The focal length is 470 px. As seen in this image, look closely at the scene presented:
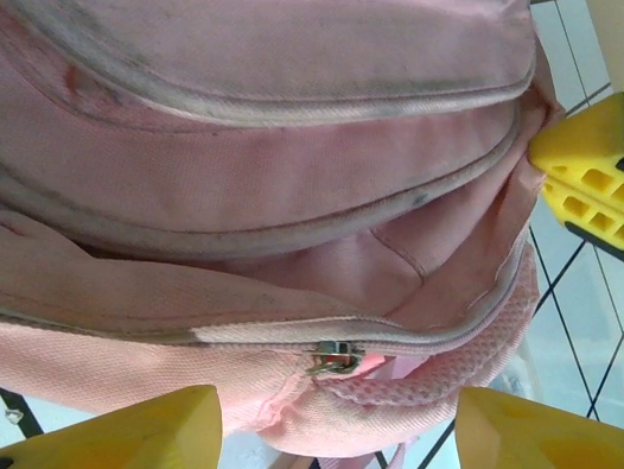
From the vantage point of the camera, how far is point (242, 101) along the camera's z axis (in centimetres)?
11.7

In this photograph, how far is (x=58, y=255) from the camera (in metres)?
0.100

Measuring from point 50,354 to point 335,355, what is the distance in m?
0.062

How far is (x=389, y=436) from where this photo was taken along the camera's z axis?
12.9 centimetres

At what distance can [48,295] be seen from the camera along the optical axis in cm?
9.4

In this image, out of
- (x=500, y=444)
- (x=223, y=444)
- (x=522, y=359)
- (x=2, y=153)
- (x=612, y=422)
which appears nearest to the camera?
(x=500, y=444)

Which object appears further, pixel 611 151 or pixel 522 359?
pixel 522 359

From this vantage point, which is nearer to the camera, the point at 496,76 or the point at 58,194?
the point at 58,194

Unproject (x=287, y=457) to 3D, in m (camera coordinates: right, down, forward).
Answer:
(-0.009, 0.082, 0.172)

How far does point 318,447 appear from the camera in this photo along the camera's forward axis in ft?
0.433

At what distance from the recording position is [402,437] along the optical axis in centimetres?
13.2

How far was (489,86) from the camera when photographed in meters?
0.169

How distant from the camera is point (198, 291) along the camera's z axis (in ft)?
0.345

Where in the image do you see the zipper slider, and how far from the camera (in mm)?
[335,361], 112 mm

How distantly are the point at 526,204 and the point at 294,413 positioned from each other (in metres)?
0.119

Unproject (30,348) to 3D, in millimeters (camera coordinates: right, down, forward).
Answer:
(-58, 24, 99)

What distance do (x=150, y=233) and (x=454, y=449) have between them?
0.651 ft

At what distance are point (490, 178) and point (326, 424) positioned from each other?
0.367ft
